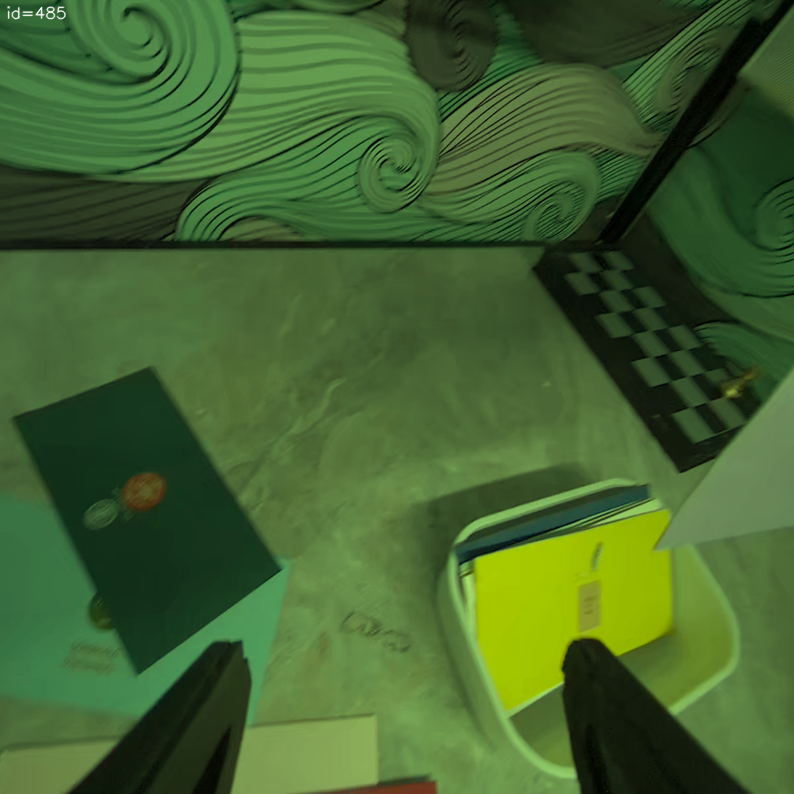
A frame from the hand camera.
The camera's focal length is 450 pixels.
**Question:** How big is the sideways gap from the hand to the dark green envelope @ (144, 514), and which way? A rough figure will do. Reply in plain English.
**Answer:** I'd say 202mm left.

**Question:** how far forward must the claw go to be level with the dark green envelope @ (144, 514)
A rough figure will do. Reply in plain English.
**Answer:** 209mm or so.

